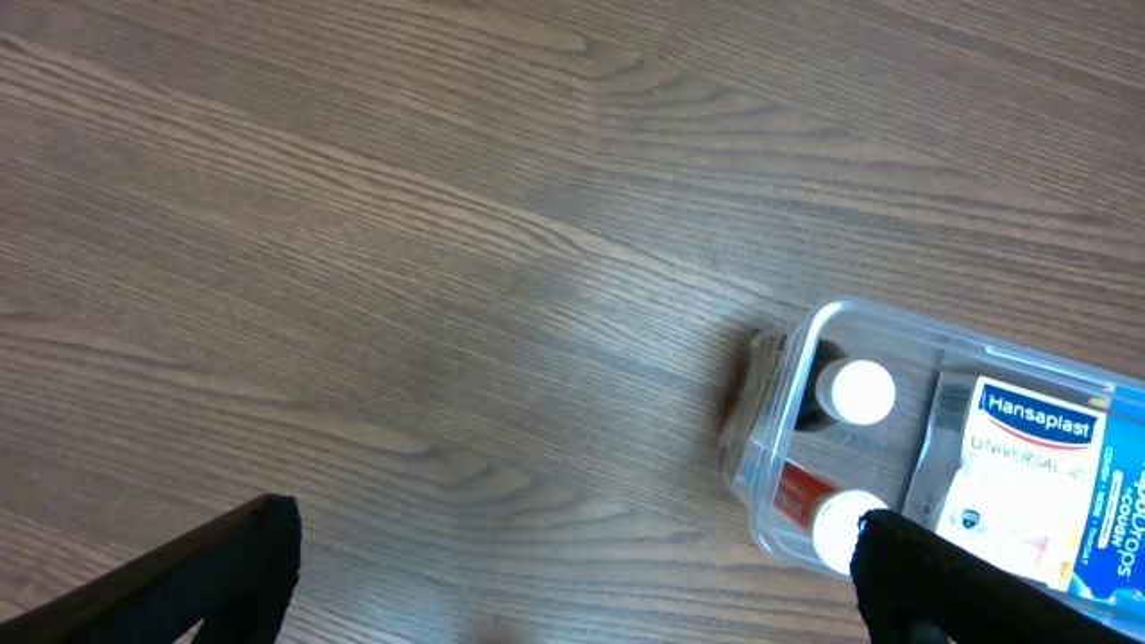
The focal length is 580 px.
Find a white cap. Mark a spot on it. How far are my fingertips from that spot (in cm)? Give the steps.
Where the fingertips would meet: pixel (568, 529), depth ≈ 9.5 cm
White cap: pixel (832, 526), depth ≈ 23.4 cm
Forward = object depth - fingertip depth = 23.4 - 9.5 = 13.9 cm
Right of the fingertips ≈ 10.6 cm
Down from the fingertips ≈ 4.9 cm
Total distance = √(forward² + right² + down²) = √(13.9² + 10.6² + 4.9²) = 18.2 cm
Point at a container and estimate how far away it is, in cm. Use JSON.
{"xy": [897, 457], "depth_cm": 37.8}
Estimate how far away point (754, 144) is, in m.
0.38
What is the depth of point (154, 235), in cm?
36.5
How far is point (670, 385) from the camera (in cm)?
37.4
